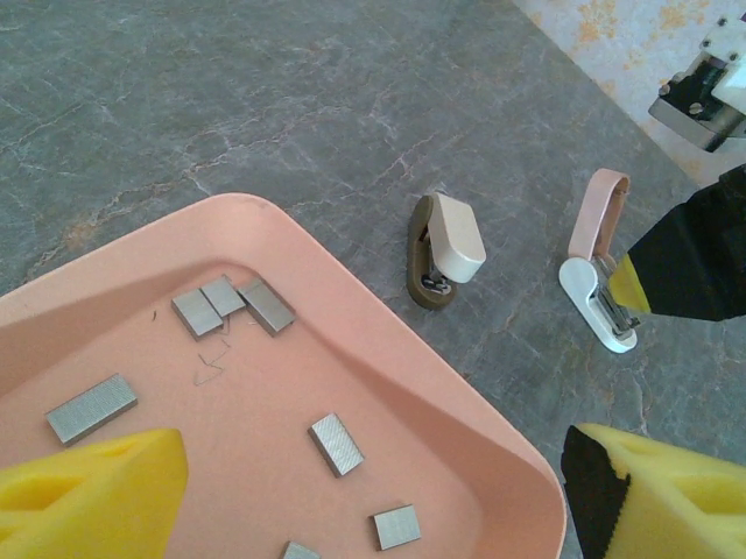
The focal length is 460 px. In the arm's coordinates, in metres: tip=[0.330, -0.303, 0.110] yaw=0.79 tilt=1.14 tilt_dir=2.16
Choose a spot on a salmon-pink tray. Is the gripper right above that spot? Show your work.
Salmon-pink tray: at (350, 280)
Where the gripper would land: (269, 523)
Offset right in the picture: about 0.011 m
Offset up in the picture: about 0.081 m
Picture right, in the arm's axes = (cos(yaw), sin(yaw)) = (cos(0.79), sin(0.79)) = (0.704, 0.710)
Picture up, in the arm's axes = (-sin(yaw), cos(yaw)) = (-0.710, 0.704)
Move = offset right * picture right + offset up * picture up = 0.011 * (0.704, 0.710) + 0.081 * (-0.710, 0.704) = (-0.050, 0.065) m
Goal = tip + move = (0.330, -0.303) + (-0.050, 0.065) = (0.280, -0.238) m
Distance to move = sqrt((-0.050)^2 + 0.065^2) = 0.082 m
Lined up (within 0.02 m)? 0.082 >= 0.02, so no
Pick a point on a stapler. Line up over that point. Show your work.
Stapler: at (599, 263)
Where the gripper would land: (269, 523)
Offset right in the picture: about 0.190 m
Offset up in the picture: about 0.160 m
Picture right, in the arm's axes = (cos(yaw), sin(yaw)) = (cos(0.79), sin(0.79)) = (0.704, 0.710)
Picture up, in the arm's axes = (-sin(yaw), cos(yaw)) = (-0.710, 0.704)
Move = offset right * picture right + offset up * picture up = 0.190 * (0.704, 0.710) + 0.160 * (-0.710, 0.704) = (0.020, 0.248) m
Goal = tip + move = (0.330, -0.303) + (0.020, 0.248) = (0.350, -0.055) m
Distance to move = sqrt(0.020^2 + 0.248^2) = 0.249 m
Lined up already (within 0.02 m)? 0.249 >= 0.02, so no
